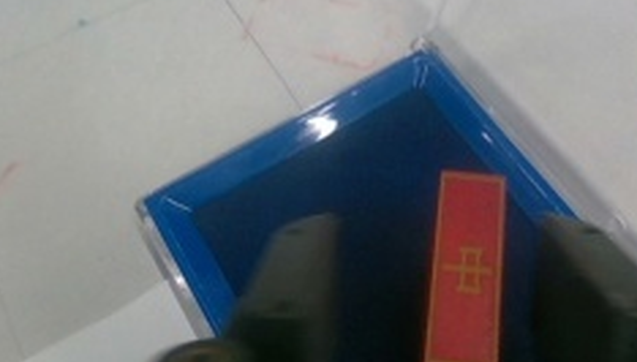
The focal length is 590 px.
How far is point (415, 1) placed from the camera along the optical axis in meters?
0.188

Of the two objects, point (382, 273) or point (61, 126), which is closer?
point (382, 273)

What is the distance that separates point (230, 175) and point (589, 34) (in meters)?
0.115

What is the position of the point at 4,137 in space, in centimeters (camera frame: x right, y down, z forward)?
(-8.9, -1.2, 18.0)

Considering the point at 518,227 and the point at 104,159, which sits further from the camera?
the point at 104,159

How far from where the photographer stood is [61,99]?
0.604ft

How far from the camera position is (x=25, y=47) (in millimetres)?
195

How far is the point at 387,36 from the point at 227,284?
93 mm

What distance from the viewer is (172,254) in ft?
0.455

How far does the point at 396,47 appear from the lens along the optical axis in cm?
18.0

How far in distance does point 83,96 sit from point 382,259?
106 millimetres

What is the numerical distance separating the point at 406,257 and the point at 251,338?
66 mm

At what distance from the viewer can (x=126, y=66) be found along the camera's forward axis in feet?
0.615

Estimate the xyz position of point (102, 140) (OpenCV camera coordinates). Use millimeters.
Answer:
(-60, -11, 176)

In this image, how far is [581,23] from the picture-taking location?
6.96 inches

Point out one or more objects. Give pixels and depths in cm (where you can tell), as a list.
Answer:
- clear-walled box [213, 229]
- small red block [464, 292]: 8.6 cm

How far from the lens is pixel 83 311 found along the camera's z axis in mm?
152

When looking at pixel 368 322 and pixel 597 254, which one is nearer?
pixel 597 254
